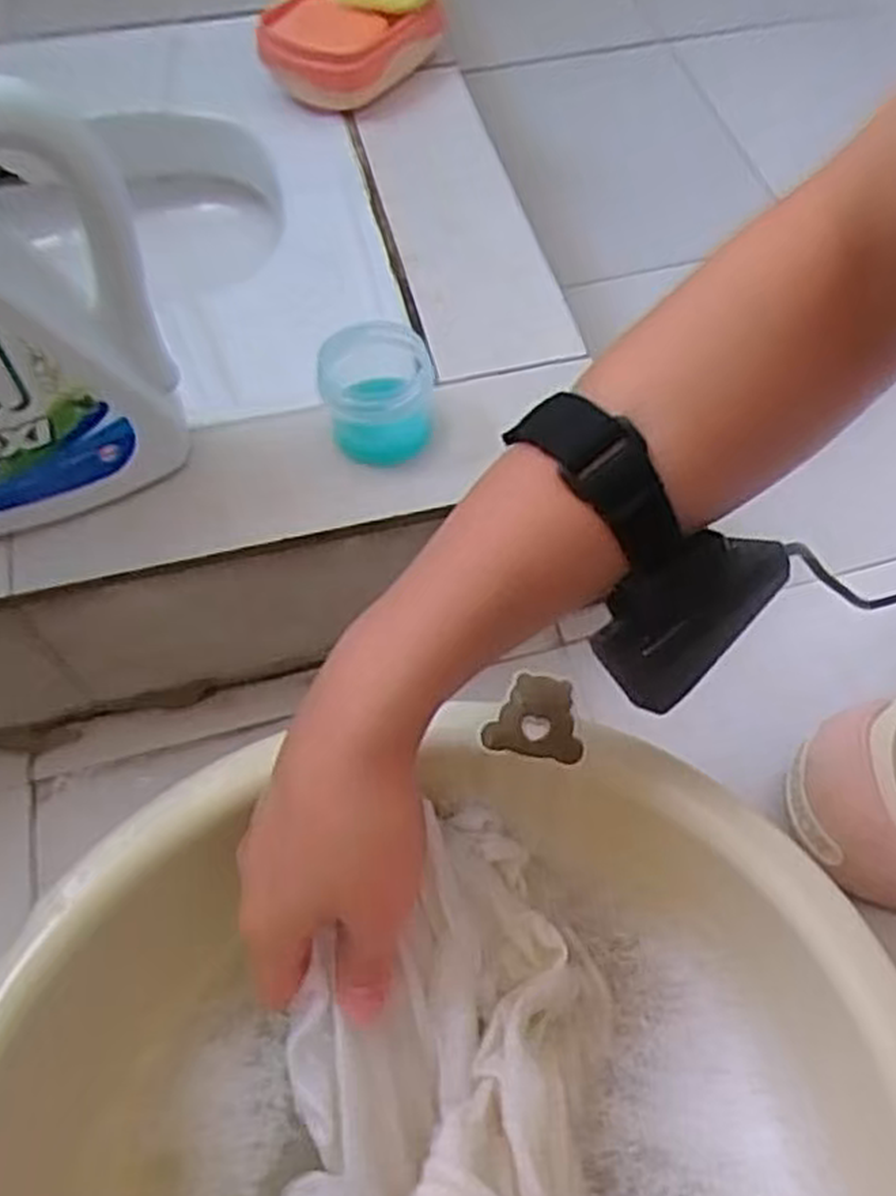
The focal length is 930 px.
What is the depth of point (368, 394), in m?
0.44
